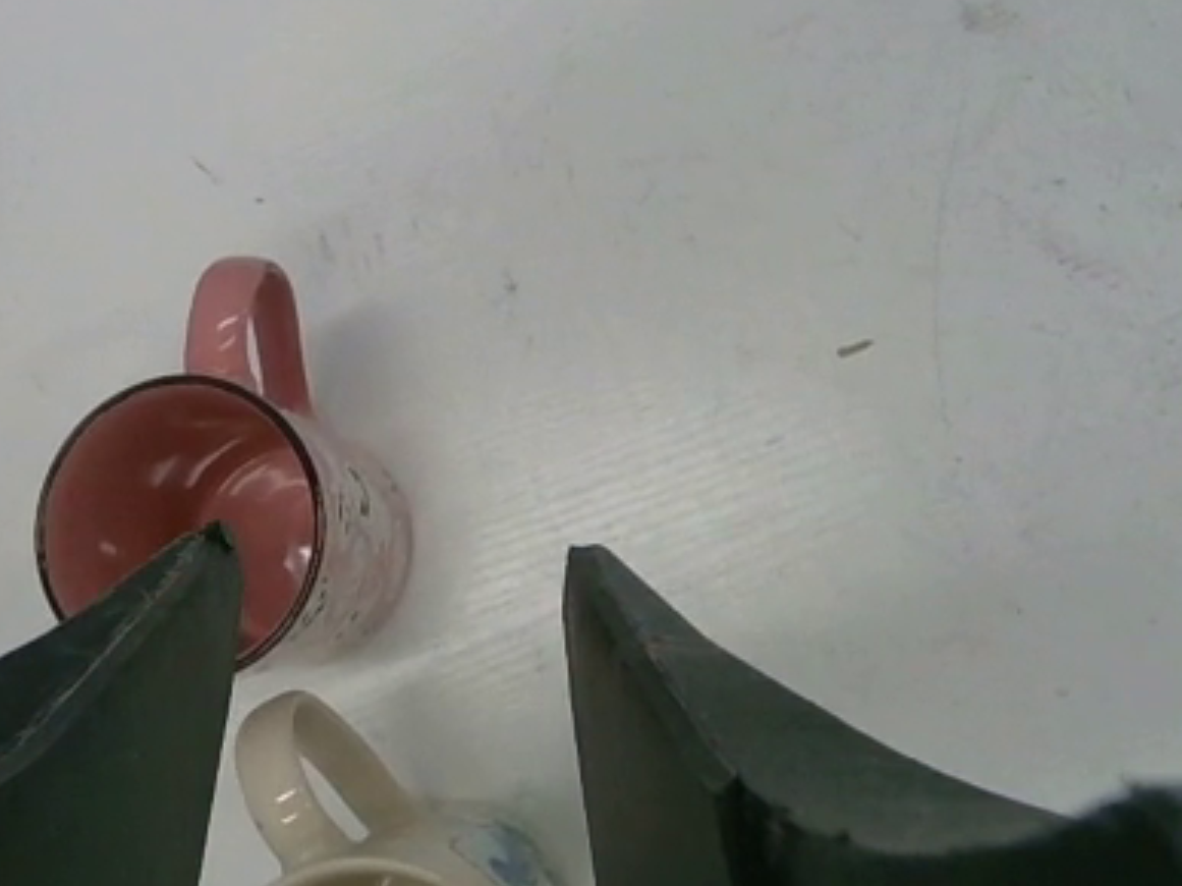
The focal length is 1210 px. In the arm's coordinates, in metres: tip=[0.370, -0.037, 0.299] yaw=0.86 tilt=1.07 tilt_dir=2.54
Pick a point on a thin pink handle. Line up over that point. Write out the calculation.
Thin pink handle: at (245, 337)
Going straight down, the gripper lands at: (582, 618)
Gap right in the picture ≈ -0.088 m
Gap up in the picture ≈ 0.077 m
Picture right, in the arm's axes = (cos(yaw), sin(yaw)) = (cos(0.86), sin(0.86)) = (0.652, 0.758)
Picture up, in the arm's axes = (-sin(yaw), cos(yaw)) = (-0.758, 0.652)
Move = gap right * picture right + gap up * picture up = -0.088 * (0.652, 0.758) + 0.077 * (-0.758, 0.652) = (-0.116, -0.017) m
New position = tip + move = (0.370, -0.037) + (-0.116, -0.017) = (0.254, -0.054) m
Distance to move = sqrt((-0.116)^2 + (-0.017)^2) = 0.117 m
Already lined up (within 0.02 m)? 0.117 >= 0.02, so no
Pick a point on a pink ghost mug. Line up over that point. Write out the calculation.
Pink ghost mug: at (212, 444)
Going straight down, the gripper lands at: (582, 618)
Gap right in the picture ≈ -0.113 m
Gap up in the picture ≈ 0.053 m
Picture right, in the arm's axes = (cos(yaw), sin(yaw)) = (cos(0.86), sin(0.86)) = (0.652, 0.758)
Picture up, in the arm's axes = (-sin(yaw), cos(yaw)) = (-0.758, 0.652)
Move = gap right * picture right + gap up * picture up = -0.113 * (0.652, 0.758) + 0.053 * (-0.758, 0.652) = (-0.114, -0.051) m
New position = tip + move = (0.370, -0.037) + (-0.114, -0.051) = (0.256, -0.088) m
Distance to move = sqrt((-0.114)^2 + (-0.051)^2) = 0.125 m
Already lined up (within 0.02 m)? 0.125 >= 0.02, so no
